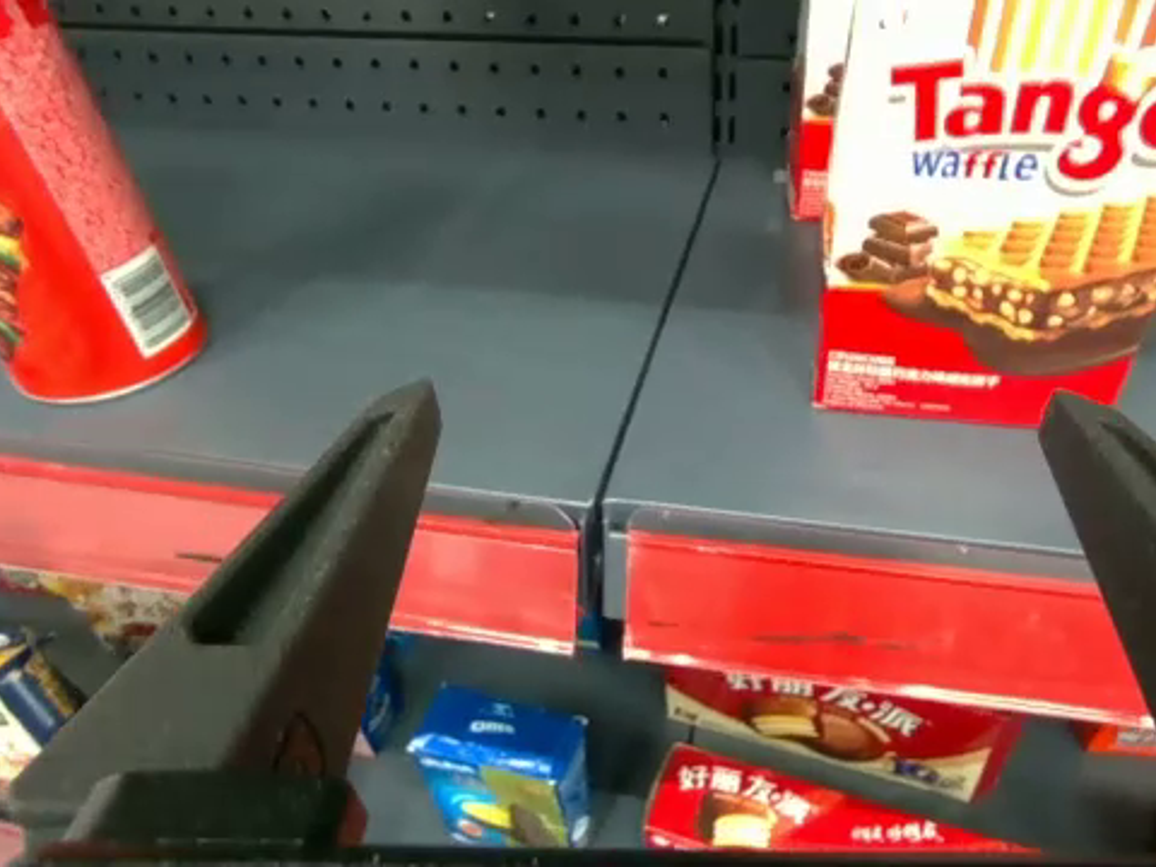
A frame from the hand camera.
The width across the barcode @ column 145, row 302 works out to 0.02 metres.
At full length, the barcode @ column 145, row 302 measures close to 0.03 metres.
